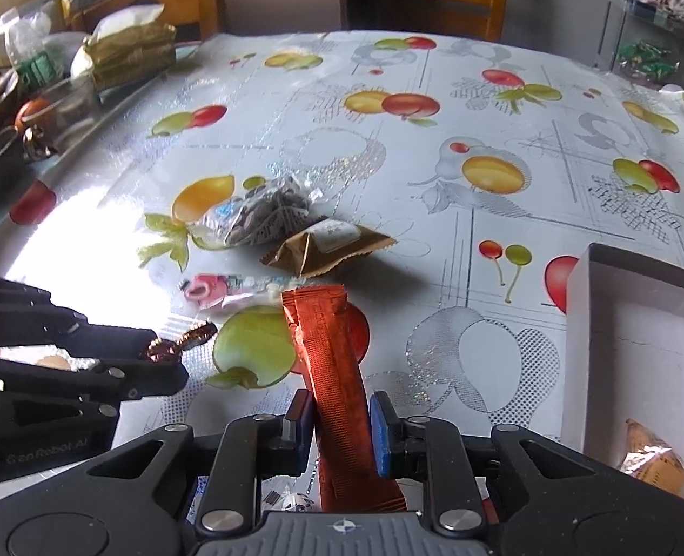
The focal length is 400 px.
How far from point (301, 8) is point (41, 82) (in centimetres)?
77.9

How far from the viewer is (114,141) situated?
411 mm

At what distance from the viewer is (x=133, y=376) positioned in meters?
0.160

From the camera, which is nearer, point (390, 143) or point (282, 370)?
point (282, 370)

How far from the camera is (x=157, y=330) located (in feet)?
0.792

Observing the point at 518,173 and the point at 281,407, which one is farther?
the point at 518,173

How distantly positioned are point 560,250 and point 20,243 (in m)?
0.484

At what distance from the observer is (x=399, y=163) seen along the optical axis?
0.332m

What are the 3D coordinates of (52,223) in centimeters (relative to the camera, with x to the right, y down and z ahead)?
(-29.0, -6.0, 32.6)

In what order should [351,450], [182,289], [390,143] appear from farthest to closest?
[390,143], [182,289], [351,450]

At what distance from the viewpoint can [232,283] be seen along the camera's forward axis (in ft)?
0.840

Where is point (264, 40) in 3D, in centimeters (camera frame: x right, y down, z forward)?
(-13.1, -40.6, 59.0)

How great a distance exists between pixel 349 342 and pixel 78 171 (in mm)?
400

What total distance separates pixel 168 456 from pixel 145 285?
22.6cm

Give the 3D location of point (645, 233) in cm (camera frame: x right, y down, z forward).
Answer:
(25.5, -4.2, 26.6)

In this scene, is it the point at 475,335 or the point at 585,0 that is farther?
the point at 585,0

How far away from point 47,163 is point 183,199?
278 mm

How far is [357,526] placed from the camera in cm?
5.3

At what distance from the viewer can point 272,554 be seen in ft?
0.152

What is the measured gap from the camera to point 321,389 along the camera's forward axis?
0.470 ft

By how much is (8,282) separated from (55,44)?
0.685m

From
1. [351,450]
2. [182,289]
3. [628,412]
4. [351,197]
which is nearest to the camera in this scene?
[351,450]

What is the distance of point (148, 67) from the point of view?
0.525m
